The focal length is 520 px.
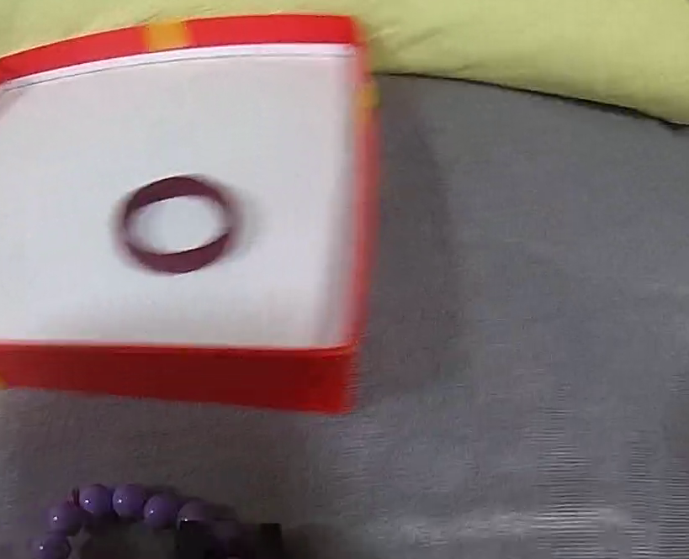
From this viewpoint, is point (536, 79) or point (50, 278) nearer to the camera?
point (50, 278)

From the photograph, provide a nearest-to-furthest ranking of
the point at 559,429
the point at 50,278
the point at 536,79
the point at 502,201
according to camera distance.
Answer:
the point at 559,429 < the point at 50,278 < the point at 502,201 < the point at 536,79

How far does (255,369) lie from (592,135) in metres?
0.276

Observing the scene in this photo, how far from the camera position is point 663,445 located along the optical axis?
0.146m

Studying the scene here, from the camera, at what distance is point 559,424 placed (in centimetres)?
14.8

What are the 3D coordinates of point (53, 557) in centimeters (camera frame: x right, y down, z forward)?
(-7.3, 6.9, 10.2)

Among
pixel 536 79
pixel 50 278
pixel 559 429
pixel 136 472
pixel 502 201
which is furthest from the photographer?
pixel 536 79

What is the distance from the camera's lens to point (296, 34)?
1.014 ft

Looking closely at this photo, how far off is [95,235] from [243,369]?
0.341ft

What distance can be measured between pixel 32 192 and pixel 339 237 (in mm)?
149

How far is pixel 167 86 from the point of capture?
11.26 inches

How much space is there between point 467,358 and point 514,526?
0.055 meters

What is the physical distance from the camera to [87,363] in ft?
0.419

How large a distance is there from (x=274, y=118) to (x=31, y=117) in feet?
0.524

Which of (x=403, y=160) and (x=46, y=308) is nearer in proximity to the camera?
(x=46, y=308)

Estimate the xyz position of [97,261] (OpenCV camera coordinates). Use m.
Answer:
(-0.091, -0.010, 0.179)

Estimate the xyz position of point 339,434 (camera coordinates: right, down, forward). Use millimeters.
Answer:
(-1, 43, 139)

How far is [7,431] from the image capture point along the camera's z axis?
13.1 centimetres

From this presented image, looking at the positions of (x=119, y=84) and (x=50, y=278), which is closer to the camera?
(x=50, y=278)

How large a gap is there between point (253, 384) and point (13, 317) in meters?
0.100

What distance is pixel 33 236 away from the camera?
0.191 m

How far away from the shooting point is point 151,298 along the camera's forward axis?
166mm

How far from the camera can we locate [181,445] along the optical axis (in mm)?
133
